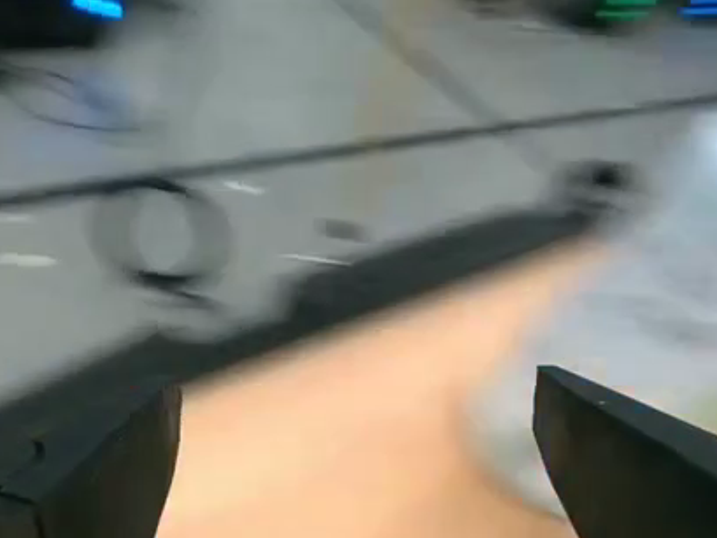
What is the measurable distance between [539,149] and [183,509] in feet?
8.61

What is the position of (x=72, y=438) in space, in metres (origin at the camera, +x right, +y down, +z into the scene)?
(-0.037, 0.022, 0.070)

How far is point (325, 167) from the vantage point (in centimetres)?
202.0

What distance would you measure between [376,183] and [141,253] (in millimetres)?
902

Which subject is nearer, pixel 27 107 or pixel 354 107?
pixel 27 107

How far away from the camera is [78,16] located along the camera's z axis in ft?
6.59

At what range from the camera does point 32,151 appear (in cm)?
158.9

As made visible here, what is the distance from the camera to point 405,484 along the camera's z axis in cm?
31.6

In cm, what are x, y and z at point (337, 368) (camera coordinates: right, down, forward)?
(-1.4, 6.3, 35.6)

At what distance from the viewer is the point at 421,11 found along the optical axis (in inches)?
134.92

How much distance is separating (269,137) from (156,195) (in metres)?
0.54

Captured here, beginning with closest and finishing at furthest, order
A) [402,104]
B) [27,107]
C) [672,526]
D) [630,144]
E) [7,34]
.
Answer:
[672,526] → [27,107] → [7,34] → [402,104] → [630,144]

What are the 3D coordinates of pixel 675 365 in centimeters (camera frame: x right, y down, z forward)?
(13.9, 4.3, 26.2)

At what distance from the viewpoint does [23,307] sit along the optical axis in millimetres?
1232

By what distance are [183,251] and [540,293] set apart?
121.5cm

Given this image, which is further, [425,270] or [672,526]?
[425,270]

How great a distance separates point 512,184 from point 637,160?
934mm

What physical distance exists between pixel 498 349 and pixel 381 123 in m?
2.04

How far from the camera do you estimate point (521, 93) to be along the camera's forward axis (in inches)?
118.62

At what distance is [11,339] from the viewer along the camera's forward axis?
1168 mm

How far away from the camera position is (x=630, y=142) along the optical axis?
3005 millimetres

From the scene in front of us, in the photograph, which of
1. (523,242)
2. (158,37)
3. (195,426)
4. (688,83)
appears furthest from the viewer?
(688,83)

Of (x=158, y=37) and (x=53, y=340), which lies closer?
(x=53, y=340)
